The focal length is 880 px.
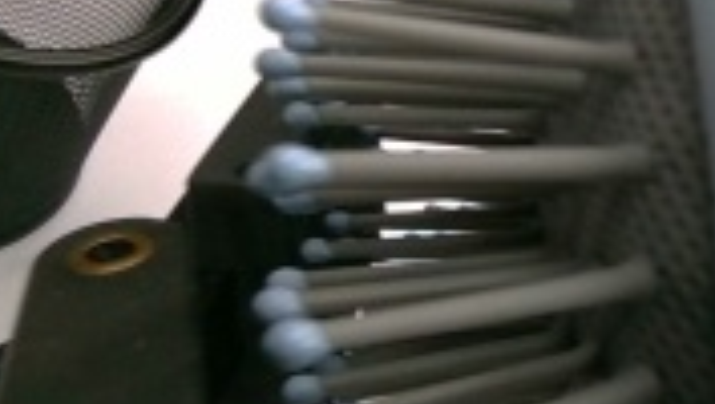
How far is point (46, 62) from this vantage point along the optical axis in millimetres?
197

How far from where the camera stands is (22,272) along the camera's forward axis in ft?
0.915

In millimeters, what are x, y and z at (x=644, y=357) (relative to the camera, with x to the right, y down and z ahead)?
(23, 13, 70)

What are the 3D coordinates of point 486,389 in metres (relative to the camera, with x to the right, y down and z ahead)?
(0.011, 0.016, 0.076)

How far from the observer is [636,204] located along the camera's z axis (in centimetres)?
6.9

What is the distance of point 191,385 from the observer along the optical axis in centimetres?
6.7

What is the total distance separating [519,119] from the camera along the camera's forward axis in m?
0.080

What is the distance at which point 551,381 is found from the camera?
0.248ft

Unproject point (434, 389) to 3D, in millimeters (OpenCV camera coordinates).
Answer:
(7, 16, 77)

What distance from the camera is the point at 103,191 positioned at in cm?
30.3

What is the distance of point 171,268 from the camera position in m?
0.080

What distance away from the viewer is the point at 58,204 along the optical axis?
0.285 metres
